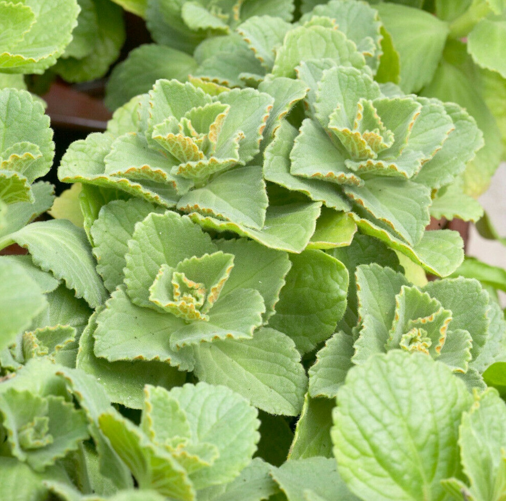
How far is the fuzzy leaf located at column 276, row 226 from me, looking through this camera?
0.408 m
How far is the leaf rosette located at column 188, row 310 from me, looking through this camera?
0.388 m
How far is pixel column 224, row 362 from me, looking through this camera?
0.400 m
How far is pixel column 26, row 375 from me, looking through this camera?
0.340 m
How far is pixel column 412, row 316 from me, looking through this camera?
0.409 m
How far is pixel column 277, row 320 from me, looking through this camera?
0.420 m
